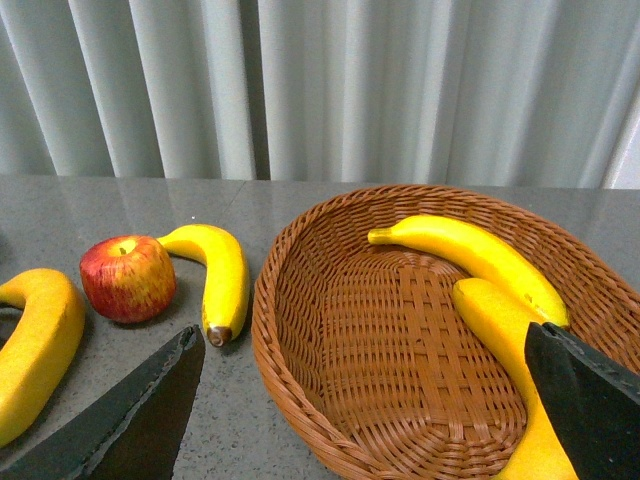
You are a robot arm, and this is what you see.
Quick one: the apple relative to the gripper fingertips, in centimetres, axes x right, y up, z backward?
(-16.0, -0.2, -21.1)
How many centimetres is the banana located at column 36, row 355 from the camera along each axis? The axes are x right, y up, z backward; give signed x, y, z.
(-19.0, -7.4, -26.3)
